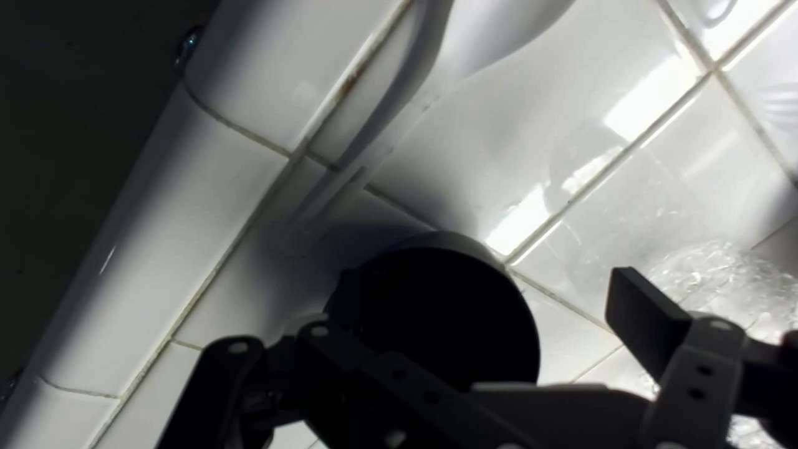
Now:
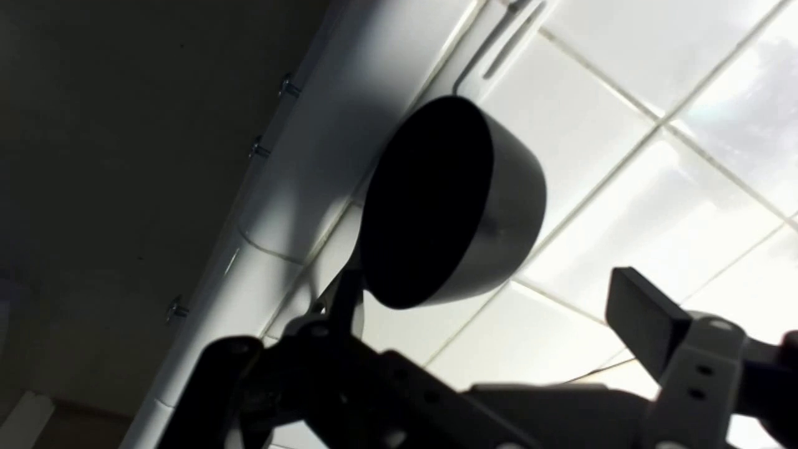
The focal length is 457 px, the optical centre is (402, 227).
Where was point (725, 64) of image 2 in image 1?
[553, 220]
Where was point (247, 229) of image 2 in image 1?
[42, 370]
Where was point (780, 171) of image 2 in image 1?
hidden
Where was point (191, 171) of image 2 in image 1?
[81, 180]
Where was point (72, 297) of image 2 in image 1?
out of view
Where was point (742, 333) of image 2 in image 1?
on the gripper
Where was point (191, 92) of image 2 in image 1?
[80, 95]
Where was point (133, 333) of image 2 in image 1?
[11, 353]
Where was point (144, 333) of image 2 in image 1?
[25, 352]
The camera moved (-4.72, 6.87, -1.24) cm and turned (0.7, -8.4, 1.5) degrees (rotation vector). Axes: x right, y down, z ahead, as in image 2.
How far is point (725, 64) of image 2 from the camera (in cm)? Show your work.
Same point in image 1: (553, 220)
Lens distortion: small
With the camera's turn undone = (553, 220) rotated by (-0.7, 8.4, -1.5) degrees = (631, 220)
Parallax in y = 220 - 64 = 156 px
Pixels from centre = 220 - 227 = -7 px
Depth = (focal length * move down - pixels from centre * move ahead) / parallax = (457 * 6.87 - (-7) * (-1.24)) / 156 = (3139.59 - 8.68) / 156 = 3130.91 / 156 = 20.1 cm
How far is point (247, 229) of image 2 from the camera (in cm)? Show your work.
Same point in image 1: (42, 370)
Lens distortion: small
With the camera's turn undone = (42, 370) rotated by (-0.7, 8.4, -1.5) degrees = (142, 370)
Parallax in y = 370 - 229 = 141 px
Pixels from centre = 370 - 227 = 143 px
Depth = (focal length * move down - pixels from centre * move ahead) / parallax = (457 * 6.87 - 143 * (-1.24)) / 141 = (3139.59 - (-177.32)) / 141 = 3316.91 / 141 = 23.5 cm
